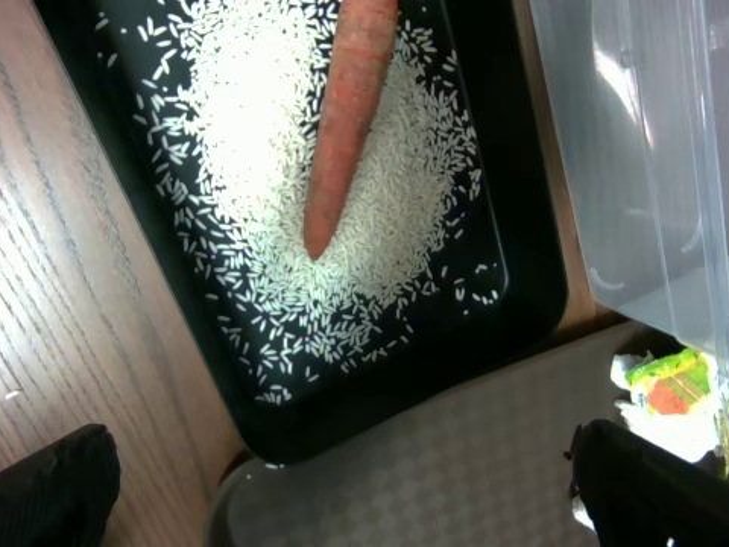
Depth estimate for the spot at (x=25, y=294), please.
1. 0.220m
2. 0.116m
1
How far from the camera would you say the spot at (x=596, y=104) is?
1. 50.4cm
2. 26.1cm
2
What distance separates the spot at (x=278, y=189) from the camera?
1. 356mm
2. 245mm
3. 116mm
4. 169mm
2
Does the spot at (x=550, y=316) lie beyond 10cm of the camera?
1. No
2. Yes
2
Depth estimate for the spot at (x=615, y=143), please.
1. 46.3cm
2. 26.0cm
2
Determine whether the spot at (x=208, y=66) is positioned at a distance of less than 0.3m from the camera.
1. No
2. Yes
2
